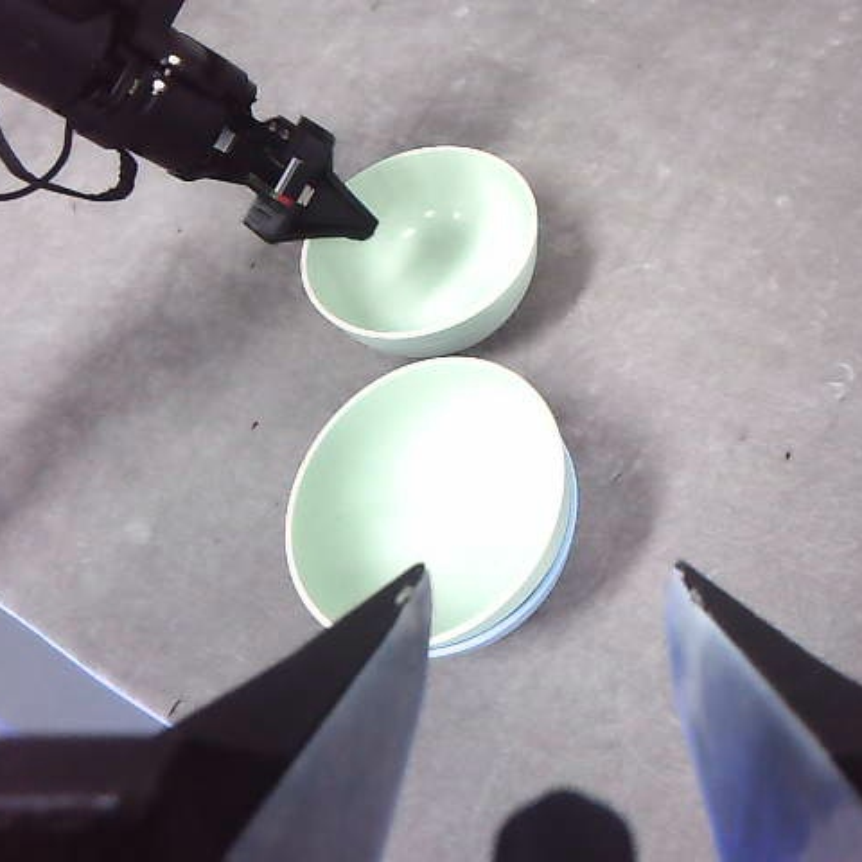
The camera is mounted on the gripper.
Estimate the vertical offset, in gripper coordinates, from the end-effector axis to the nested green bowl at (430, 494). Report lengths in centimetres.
down 11 cm
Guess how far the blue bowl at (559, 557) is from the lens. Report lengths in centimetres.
36 cm
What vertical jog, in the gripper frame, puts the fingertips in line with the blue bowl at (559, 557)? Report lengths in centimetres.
down 11 cm
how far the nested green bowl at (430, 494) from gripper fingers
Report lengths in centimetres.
28 cm
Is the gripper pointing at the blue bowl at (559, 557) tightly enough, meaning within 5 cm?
no
